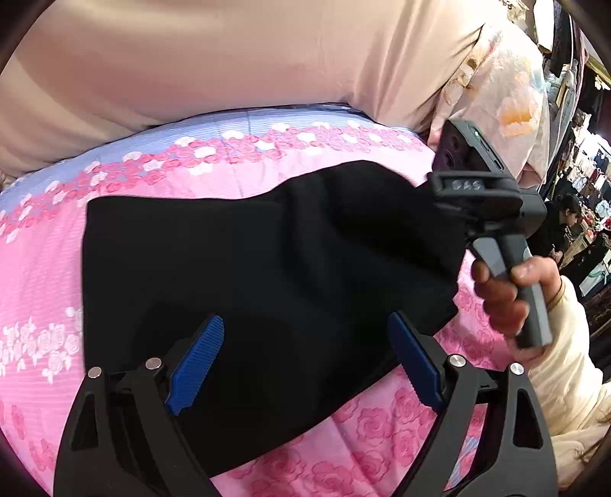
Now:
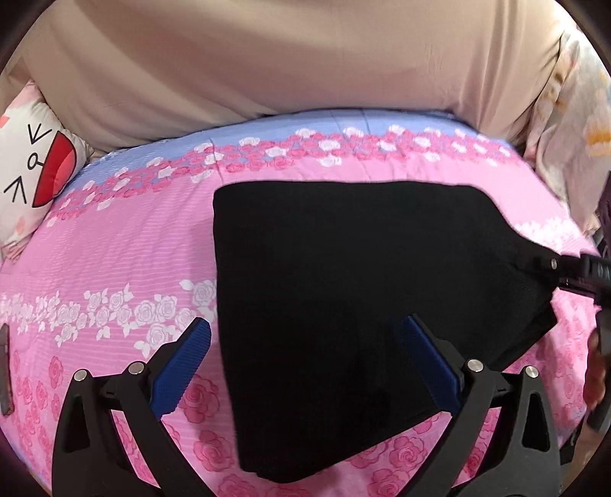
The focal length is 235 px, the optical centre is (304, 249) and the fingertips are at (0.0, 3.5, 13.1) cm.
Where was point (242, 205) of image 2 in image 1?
[103, 224]
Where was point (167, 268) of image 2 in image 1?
[56, 297]
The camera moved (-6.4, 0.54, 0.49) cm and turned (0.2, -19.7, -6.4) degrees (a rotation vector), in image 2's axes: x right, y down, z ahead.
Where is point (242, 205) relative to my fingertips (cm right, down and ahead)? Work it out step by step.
Same point in image 1: (103, 224)
Lens distortion: too large to triangulate
Depth ≈ 18.0 cm
Right of the camera ≈ -4.9 cm
Down from the camera ≈ -3.4 cm
Offset = (right, down, depth) − fingertips = (-4.9, -3.4, 18.0) − (0.0, 3.5, 13.1) = (-4.9, -6.9, 4.9) cm
Between the fingers? no
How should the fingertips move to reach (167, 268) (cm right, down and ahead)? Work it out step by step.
Same point in image 1: (56, 297)
Lens distortion: too large to triangulate
Depth ≈ 20.7 cm
Right of the camera ≈ -13.7 cm
Down from the camera ≈ 2.0 cm
Offset = (right, down, depth) − fingertips = (-13.7, 2.0, 20.7) − (0.0, 3.5, 13.1) = (-13.7, -1.5, 7.6) cm
Between the fingers? no
